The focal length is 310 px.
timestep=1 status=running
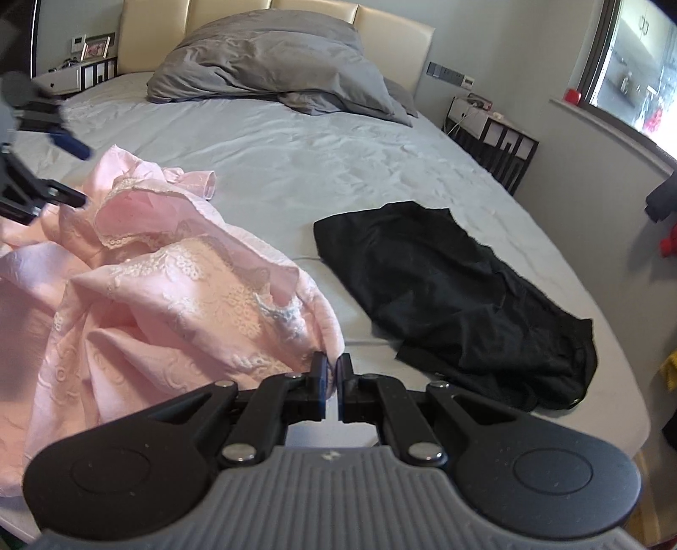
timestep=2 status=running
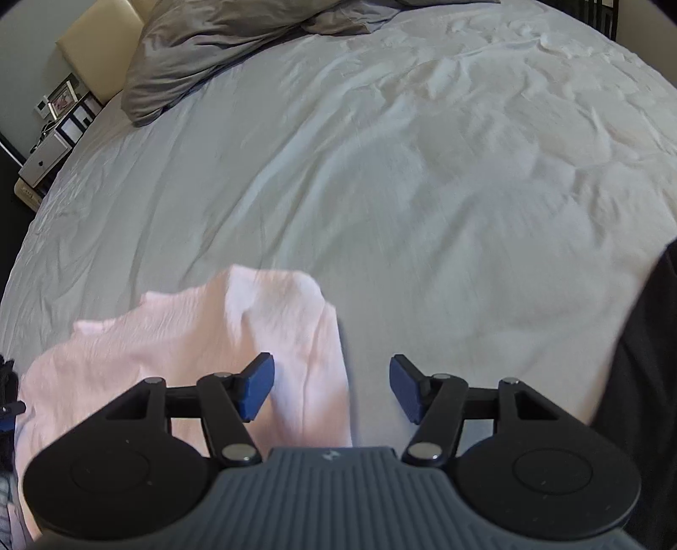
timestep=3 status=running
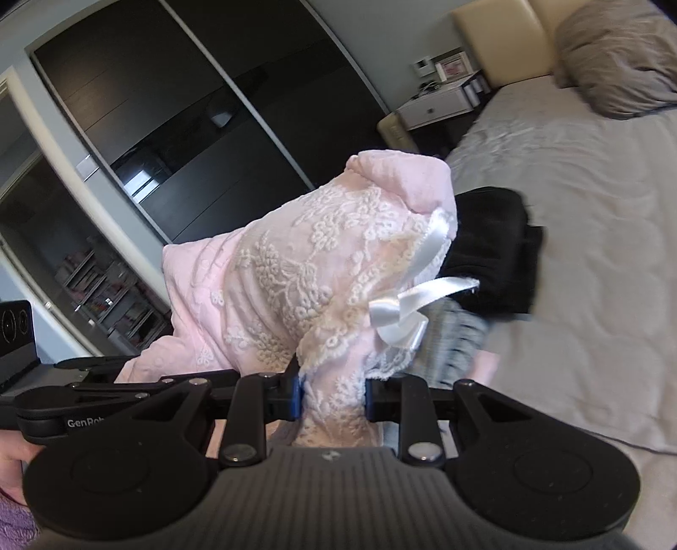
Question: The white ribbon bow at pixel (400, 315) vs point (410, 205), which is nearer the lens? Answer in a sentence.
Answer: Of point (410, 205) and the white ribbon bow at pixel (400, 315), the one nearer the lens is the white ribbon bow at pixel (400, 315).

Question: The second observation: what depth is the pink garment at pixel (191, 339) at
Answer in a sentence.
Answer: Looking through the camera, the pink garment at pixel (191, 339) is about 23.1 centimeters away.

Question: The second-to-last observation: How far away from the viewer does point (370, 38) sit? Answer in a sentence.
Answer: Point (370, 38) sits 46.1 centimeters from the camera.

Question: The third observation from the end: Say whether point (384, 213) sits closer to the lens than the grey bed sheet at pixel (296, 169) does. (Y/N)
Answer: Y.

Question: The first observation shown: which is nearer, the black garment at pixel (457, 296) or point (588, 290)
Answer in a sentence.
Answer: Comparing how far the black garment at pixel (457, 296) and point (588, 290) are from the camera, the nearer is the black garment at pixel (457, 296).

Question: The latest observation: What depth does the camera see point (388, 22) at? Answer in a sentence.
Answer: The distance from the camera to point (388, 22) comes out to 153.4 centimeters.

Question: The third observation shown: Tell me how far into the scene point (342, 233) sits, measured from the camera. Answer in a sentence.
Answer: The depth at point (342, 233) is 13.5 centimeters.

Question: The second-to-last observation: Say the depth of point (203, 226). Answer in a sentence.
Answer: The depth of point (203, 226) is 31.4 centimeters.

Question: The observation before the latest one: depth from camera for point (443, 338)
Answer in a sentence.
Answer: The z-distance from the camera to point (443, 338) is 18.9 centimeters.

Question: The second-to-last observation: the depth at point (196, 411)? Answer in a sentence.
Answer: The camera is separated from point (196, 411) by 8.3 centimeters.

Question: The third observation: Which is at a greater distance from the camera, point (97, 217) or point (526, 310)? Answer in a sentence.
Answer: Comparing how far point (97, 217) and point (526, 310) are from the camera, the farther is point (97, 217).

